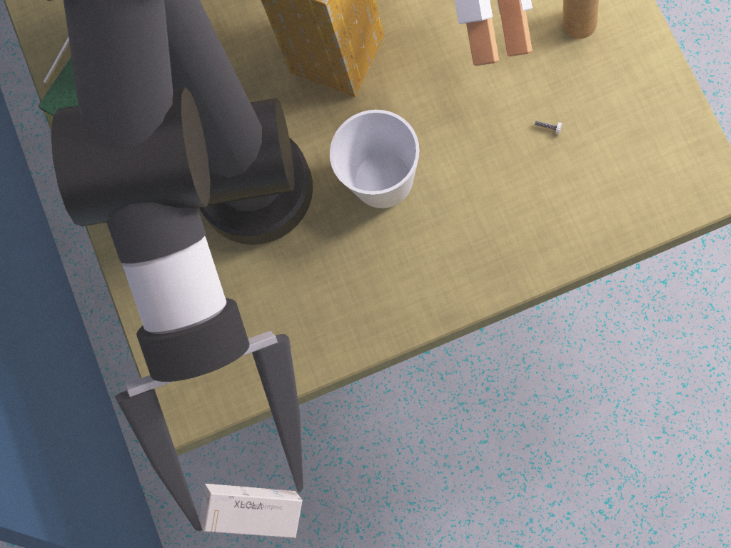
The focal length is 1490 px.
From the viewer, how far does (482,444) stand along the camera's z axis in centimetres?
203.4

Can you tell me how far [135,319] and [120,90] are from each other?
479 millimetres

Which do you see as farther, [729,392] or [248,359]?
[729,392]

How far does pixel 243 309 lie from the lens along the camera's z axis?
144.2cm

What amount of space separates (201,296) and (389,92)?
471mm

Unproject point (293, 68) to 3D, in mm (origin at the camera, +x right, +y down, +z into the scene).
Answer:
(-73, -206, 1488)

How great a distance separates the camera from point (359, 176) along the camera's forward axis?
1461mm

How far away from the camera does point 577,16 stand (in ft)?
4.699

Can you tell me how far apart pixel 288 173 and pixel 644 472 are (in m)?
0.861

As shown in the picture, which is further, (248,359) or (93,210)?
(248,359)

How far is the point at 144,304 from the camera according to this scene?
1086 millimetres

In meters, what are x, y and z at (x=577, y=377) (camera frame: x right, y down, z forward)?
(0.291, 0.143, 2.044)

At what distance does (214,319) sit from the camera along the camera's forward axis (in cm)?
109.0

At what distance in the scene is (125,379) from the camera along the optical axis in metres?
2.119

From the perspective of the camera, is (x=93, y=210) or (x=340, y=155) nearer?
(x=93, y=210)

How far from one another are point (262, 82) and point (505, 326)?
698 millimetres

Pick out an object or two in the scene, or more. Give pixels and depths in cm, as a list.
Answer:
- cup [375, 157]: 146.5 cm

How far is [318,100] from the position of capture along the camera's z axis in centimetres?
149.3
